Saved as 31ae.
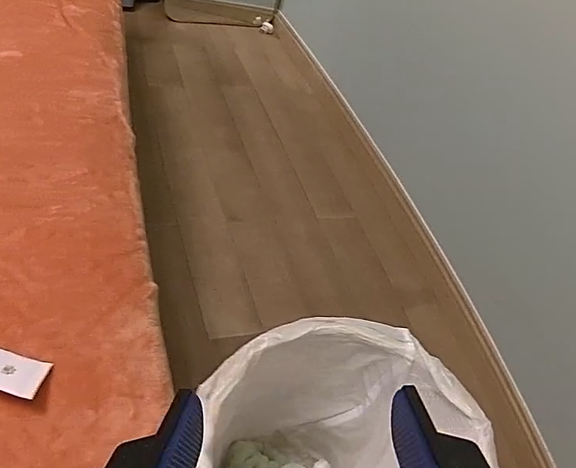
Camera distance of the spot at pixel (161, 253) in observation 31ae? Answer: 104.2 cm
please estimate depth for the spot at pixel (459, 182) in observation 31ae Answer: 113.6 cm
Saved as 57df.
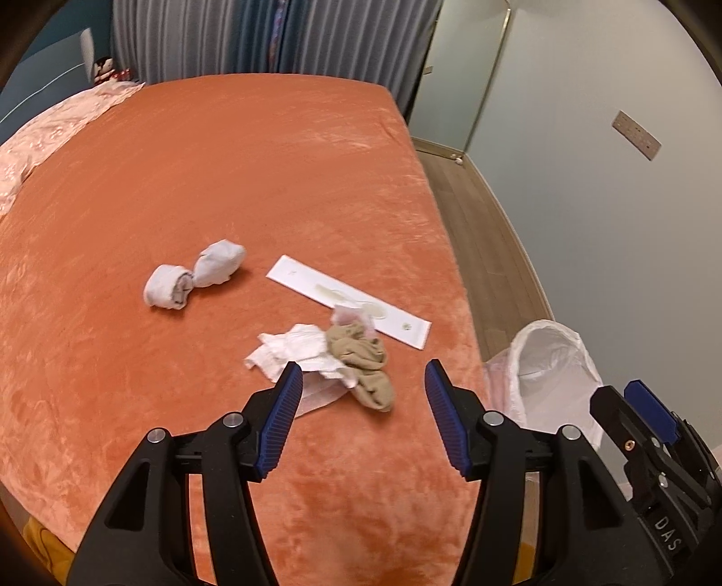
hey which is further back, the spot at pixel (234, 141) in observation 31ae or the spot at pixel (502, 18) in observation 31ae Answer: The spot at pixel (234, 141) in observation 31ae
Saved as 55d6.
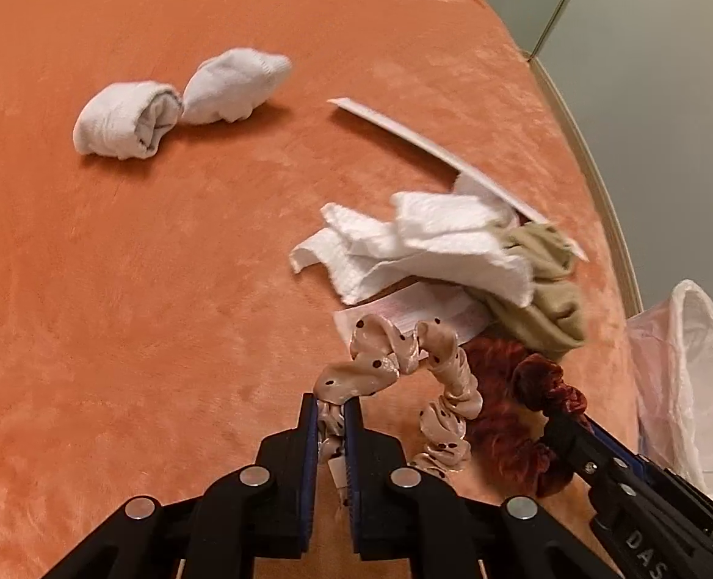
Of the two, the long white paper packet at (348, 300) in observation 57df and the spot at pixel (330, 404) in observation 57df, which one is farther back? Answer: The long white paper packet at (348, 300) in observation 57df
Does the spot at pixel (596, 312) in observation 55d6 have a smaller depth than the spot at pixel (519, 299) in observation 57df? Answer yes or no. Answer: Yes
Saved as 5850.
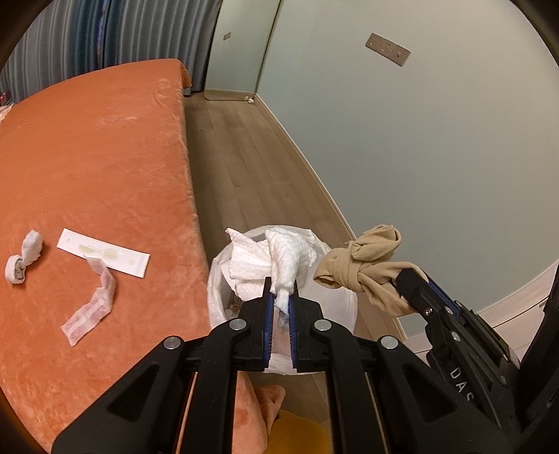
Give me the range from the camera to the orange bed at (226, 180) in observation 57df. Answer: 45.8 cm
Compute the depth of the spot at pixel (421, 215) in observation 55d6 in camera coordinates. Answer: 16.7 cm
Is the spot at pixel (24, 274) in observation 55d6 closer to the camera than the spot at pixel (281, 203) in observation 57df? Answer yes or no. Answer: Yes
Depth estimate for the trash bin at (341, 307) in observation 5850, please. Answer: 36.4 cm
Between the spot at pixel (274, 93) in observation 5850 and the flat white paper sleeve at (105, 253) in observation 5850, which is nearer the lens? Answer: The flat white paper sleeve at (105, 253) in observation 5850
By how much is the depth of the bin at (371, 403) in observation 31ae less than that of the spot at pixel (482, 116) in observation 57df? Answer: 112.8 cm
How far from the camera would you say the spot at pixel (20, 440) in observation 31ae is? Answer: 28.4 cm
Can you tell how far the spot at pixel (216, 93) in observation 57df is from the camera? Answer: 76.7 cm
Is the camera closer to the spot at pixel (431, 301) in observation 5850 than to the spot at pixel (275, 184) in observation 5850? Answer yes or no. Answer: Yes
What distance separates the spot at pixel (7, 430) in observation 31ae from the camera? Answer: 28.4 cm
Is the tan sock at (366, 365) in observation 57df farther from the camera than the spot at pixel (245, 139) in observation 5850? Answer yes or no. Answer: No
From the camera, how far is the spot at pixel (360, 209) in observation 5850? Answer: 103.5 cm
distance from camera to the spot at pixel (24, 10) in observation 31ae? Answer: 67.4 cm
